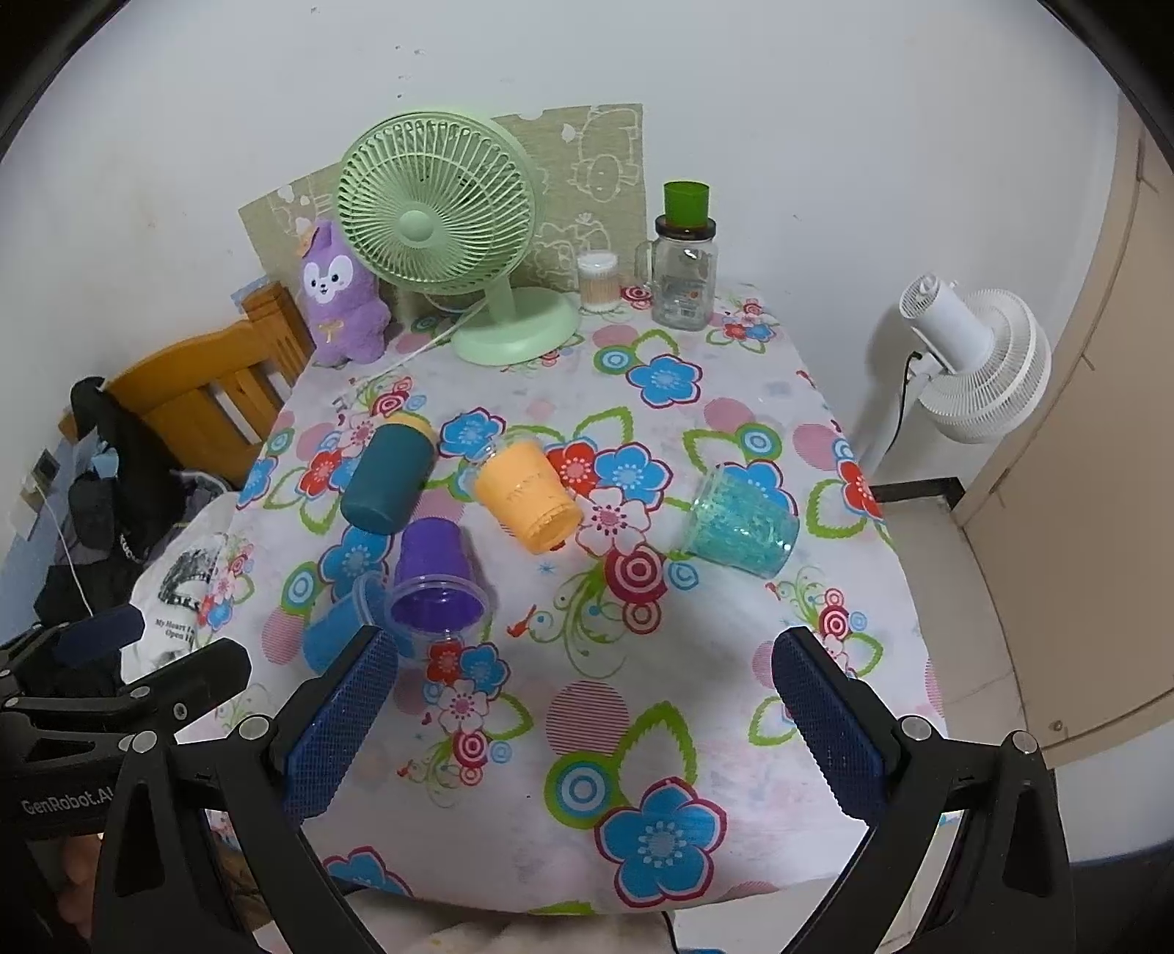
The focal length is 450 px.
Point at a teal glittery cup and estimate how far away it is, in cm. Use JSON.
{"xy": [735, 525], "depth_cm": 30.5}
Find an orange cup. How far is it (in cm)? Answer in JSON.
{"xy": [519, 488], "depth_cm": 34.3}
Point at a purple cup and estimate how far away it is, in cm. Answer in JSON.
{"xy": [425, 577], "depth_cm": 28.6}
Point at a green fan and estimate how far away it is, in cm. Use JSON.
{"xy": [438, 200], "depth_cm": 32.2}
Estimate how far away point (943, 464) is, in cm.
104.1
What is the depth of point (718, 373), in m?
0.486
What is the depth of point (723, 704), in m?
0.286
